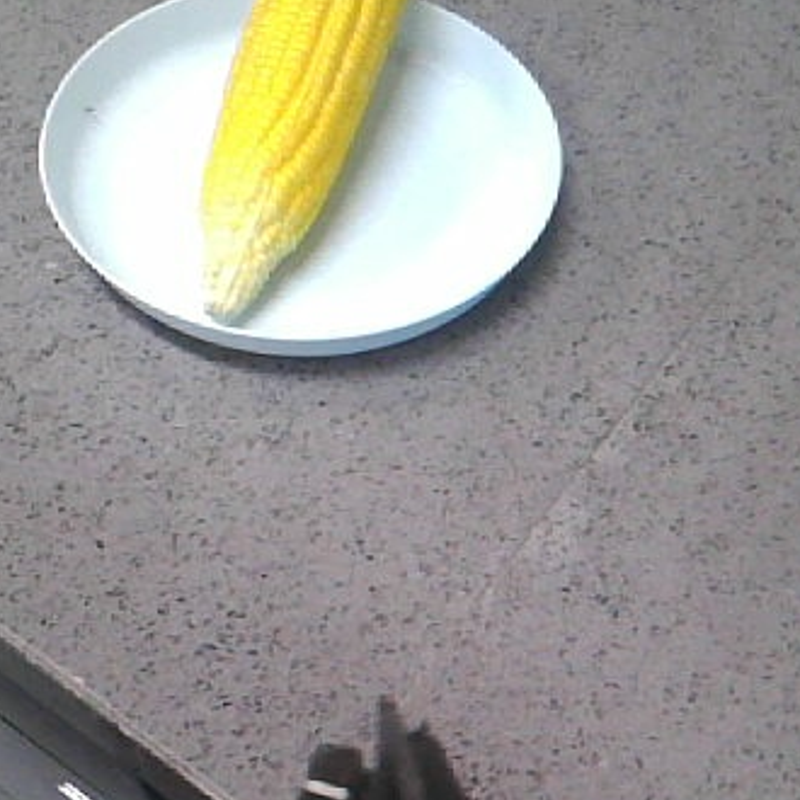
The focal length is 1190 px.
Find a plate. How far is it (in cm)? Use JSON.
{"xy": [452, 178], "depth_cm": 44.2}
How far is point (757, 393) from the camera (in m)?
0.398
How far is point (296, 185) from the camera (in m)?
0.396
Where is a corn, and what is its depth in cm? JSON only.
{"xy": [323, 25], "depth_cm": 41.0}
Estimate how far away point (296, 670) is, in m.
0.339
